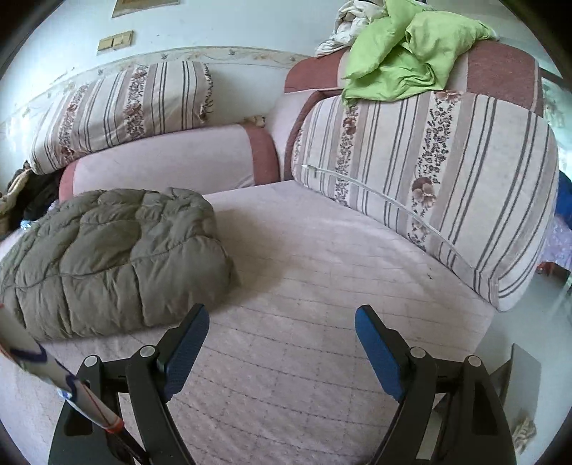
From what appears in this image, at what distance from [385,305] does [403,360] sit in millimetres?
211

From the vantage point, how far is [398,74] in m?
0.292

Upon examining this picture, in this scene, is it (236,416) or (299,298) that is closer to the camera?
(236,416)

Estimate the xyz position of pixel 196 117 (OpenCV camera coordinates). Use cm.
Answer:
(-29.1, -43.5, 60.7)

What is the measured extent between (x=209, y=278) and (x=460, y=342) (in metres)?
0.313

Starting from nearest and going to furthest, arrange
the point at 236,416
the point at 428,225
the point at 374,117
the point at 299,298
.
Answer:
the point at 236,416 → the point at 299,298 → the point at 428,225 → the point at 374,117

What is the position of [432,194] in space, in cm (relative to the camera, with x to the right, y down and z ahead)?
(26.5, -9.2, 31.8)

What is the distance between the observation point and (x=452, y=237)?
290 millimetres

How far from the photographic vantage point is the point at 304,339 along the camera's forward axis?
0.707 ft

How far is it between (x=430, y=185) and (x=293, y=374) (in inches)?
14.51

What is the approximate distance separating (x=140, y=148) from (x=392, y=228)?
75.4 centimetres

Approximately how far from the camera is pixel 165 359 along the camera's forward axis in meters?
0.064

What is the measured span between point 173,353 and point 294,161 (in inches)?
28.92

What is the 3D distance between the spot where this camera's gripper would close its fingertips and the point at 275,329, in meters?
0.113

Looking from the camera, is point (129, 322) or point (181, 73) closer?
point (129, 322)

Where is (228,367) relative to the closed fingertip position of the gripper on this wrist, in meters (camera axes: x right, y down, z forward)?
(-0.053, 0.079, 0.056)

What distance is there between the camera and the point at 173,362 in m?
0.066

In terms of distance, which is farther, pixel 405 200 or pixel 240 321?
pixel 405 200

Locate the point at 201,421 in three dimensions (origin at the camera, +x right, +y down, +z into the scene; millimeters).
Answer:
(-70, 148, 132)

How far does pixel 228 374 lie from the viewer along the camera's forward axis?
0.585 feet

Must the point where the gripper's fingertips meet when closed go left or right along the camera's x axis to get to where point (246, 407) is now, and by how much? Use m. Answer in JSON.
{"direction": "left", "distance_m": 0.033}

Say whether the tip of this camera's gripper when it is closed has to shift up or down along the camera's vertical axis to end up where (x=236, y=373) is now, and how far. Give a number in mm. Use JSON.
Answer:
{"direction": "down", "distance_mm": 83}

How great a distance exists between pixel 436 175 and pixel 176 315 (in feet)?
1.452

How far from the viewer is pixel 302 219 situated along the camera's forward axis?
0.487 meters

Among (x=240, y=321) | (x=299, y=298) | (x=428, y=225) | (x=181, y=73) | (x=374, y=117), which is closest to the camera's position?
(x=240, y=321)

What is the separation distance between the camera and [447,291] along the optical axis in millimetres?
268

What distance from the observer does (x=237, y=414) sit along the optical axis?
144 mm
